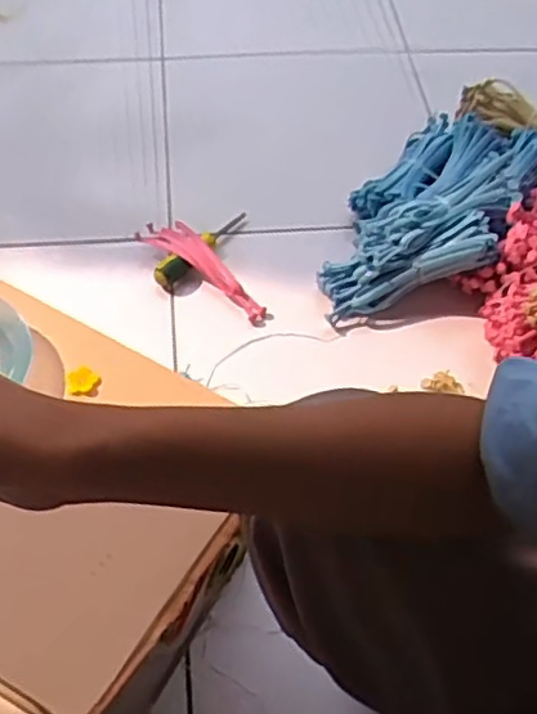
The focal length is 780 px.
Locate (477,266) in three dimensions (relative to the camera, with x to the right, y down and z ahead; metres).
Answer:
(0.238, -0.102, 0.887)

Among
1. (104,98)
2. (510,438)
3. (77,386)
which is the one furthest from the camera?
(104,98)

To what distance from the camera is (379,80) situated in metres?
1.272

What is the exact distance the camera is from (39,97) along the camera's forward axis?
133.3 centimetres

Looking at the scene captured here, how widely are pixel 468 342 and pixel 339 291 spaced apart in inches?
6.47

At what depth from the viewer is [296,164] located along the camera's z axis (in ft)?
4.848

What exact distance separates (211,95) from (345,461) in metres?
1.060

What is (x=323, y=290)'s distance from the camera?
3.002ft

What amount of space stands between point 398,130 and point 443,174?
51.5 cm

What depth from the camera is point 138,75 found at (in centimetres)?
122.9

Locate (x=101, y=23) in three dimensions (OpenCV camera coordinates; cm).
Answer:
(-30.1, -59.9, 142.2)

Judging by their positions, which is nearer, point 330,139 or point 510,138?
point 510,138

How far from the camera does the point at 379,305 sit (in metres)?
0.900

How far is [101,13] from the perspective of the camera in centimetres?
140.9

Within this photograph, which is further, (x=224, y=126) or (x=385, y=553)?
(x=224, y=126)

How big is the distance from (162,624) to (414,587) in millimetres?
166

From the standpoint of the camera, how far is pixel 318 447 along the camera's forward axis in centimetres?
33.7

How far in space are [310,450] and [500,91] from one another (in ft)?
2.887

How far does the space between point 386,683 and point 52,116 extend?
1212 mm

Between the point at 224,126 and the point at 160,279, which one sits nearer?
the point at 160,279

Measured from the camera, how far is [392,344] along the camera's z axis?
35.64 inches

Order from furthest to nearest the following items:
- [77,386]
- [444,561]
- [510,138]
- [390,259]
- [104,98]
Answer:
[104,98]
[510,138]
[390,259]
[77,386]
[444,561]

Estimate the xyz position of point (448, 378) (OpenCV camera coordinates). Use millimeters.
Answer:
(196, 24, 840)
